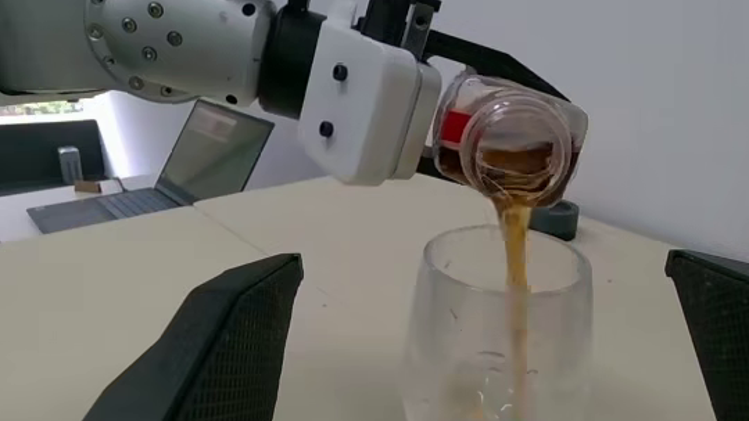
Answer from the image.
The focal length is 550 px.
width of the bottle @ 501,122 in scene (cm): 5
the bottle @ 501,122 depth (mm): 173
